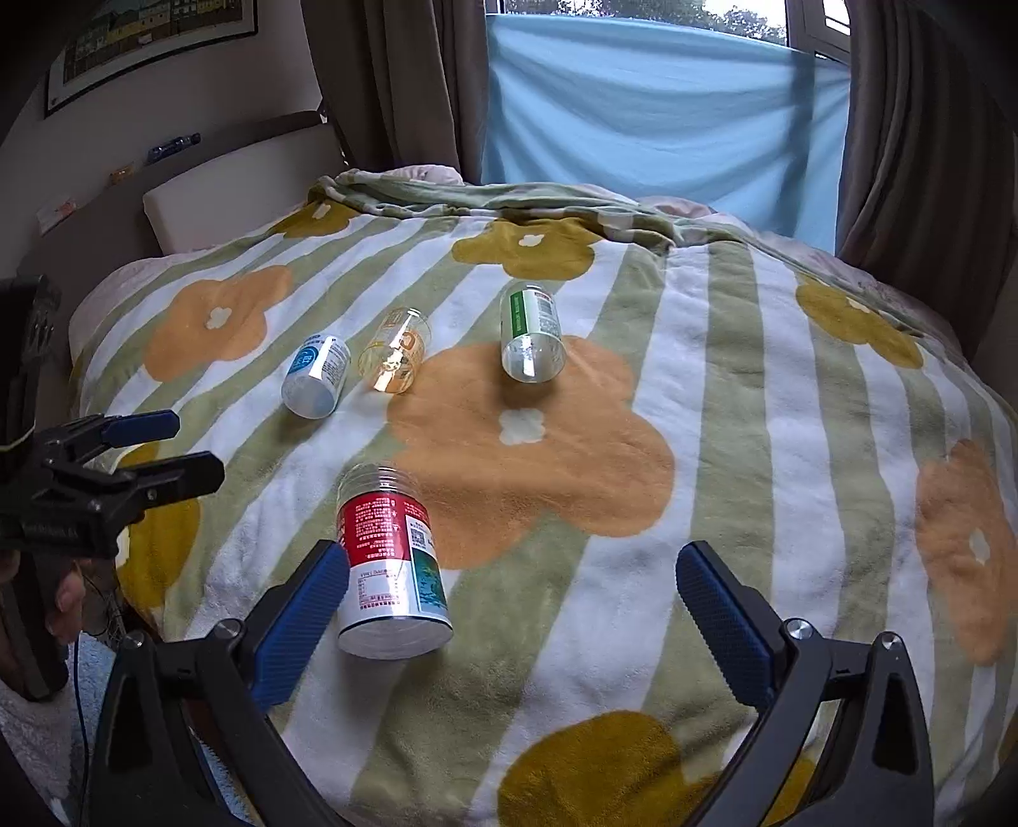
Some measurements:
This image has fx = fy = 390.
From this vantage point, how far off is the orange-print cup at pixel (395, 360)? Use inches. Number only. 14.5
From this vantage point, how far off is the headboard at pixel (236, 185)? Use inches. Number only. 27.4
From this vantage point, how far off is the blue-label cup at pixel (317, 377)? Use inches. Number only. 13.4
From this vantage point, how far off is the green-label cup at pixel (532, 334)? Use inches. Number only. 13.8
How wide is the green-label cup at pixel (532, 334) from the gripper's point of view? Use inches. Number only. 2.3
